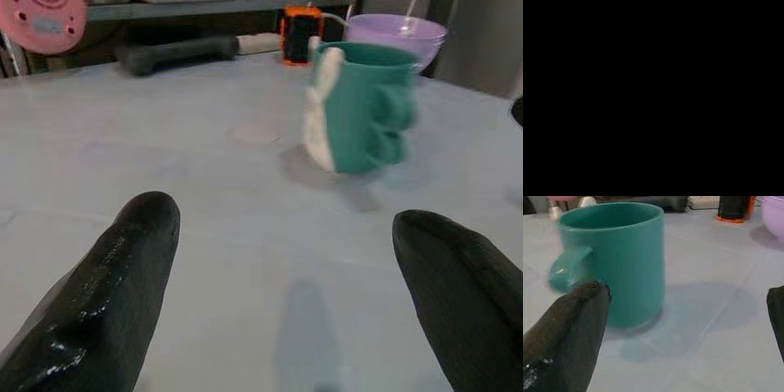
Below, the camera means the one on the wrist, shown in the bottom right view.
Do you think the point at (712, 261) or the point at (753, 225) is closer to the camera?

point at (712, 261)

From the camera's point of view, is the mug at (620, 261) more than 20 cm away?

Nope

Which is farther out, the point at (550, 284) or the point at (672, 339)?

point at (672, 339)

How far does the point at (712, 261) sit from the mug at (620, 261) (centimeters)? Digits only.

19

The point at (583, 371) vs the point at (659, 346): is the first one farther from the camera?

Nope

